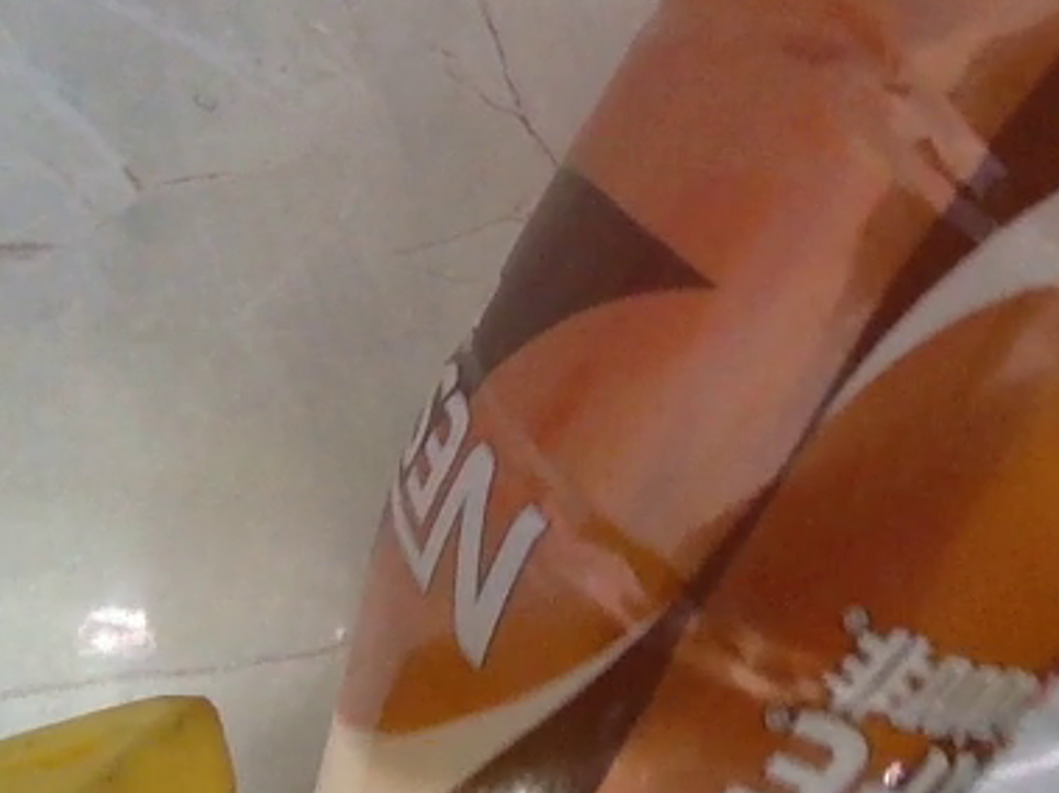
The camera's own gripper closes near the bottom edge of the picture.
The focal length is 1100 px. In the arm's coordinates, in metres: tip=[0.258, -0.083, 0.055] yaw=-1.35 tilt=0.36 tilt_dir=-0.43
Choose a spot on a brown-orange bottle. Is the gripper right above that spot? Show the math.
Brown-orange bottle: pixel (859, 367)
Where the gripper would land: (686, 756)
Gap right in the image ≈ 0.006 m
Gap up in the image ≈ 0.038 m
Image right, in the arm's axes = (cos(yaw), sin(yaw)) = (cos(-1.35), sin(-1.35)) = (0.219, -0.976)
Image up, in the arm's axes = (-sin(yaw), cos(yaw)) = (0.976, 0.219)
Move = gap right × image right + gap up × image up = 0.006 × (0.219, -0.976) + 0.038 × (0.976, 0.219) = (0.038, 0.002) m
Target = tip + move = (0.258, -0.083) + (0.038, 0.002) = (0.296, -0.081) m
Length of the move = √(0.038² + 0.002²) = 0.038 m
Lined up (within 0.02 m)? 0.038 ≥ 0.02, so no
